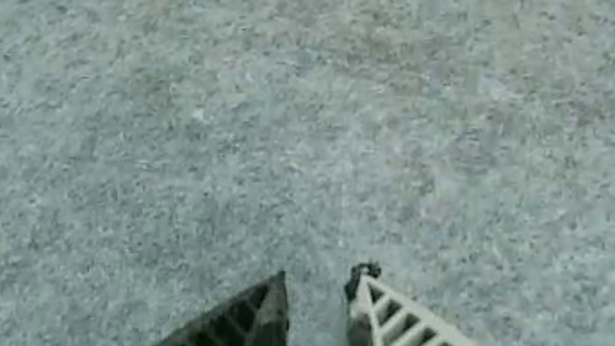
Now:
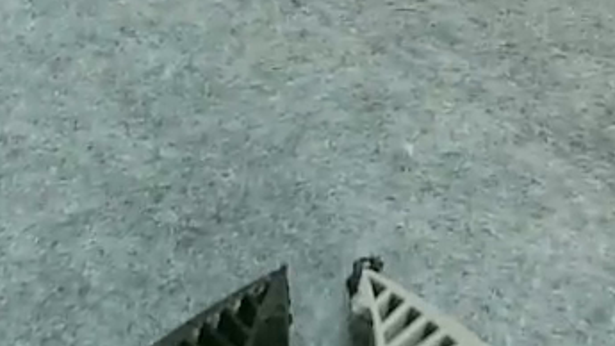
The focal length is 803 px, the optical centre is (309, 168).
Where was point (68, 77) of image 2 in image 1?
out of view
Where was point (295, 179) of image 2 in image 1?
[100, 183]
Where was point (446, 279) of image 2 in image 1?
[263, 229]
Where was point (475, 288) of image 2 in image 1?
[291, 228]
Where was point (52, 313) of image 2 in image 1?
out of view
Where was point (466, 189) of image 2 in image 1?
[263, 138]
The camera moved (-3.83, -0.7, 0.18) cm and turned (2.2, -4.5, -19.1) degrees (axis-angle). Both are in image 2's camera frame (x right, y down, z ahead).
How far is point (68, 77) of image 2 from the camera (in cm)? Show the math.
Match in image 1: out of view, so can't triangulate
Depth by eye ~ 27.4 cm
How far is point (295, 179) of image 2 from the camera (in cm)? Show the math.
Match in image 1: (100, 183)
Lens distortion: small
With the camera's turn undone = (100, 183) rotated by (-2.2, 4.5, 19.1) degrees = (166, 155)
Shift in x = 166 - 295 = -129 px
Pixels from centre = 166 - 309 = -143 px
Depth = (focal length * move right - pixels from centre * move ahead) / shift = (803 * (-3.83) - (-143) * 0.18) / (-129) = (-3075.49 - (-25.74)) / (-129) = -3049.75 / (-129) = 23.6 cm
